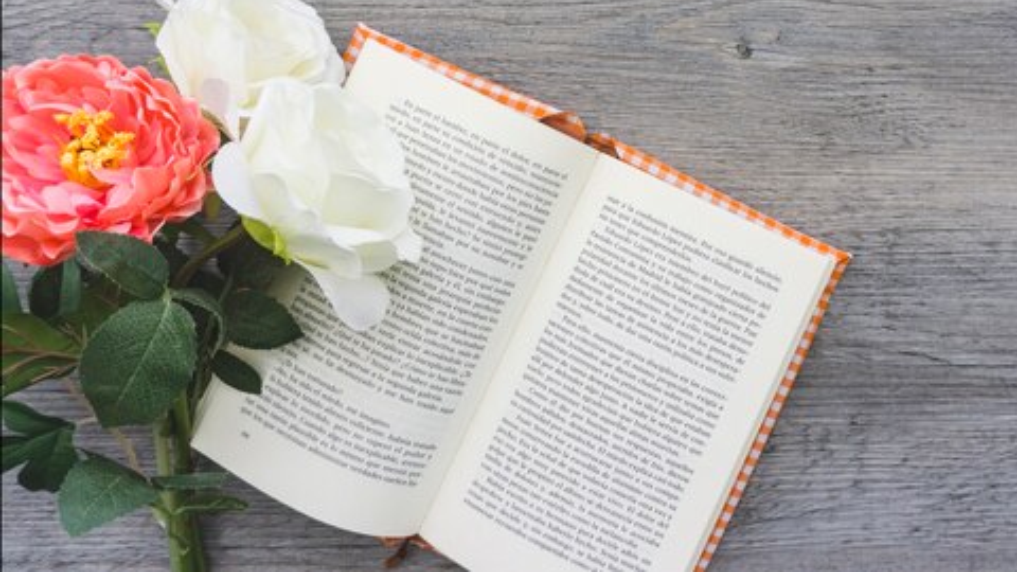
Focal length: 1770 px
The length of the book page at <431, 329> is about 0.21 meters.
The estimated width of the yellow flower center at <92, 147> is 0.03 meters.
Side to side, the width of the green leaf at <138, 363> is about 0.04 meters.
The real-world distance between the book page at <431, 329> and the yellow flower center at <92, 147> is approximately 0.18 meters.
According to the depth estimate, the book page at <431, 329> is 0.83 meters from the camera.
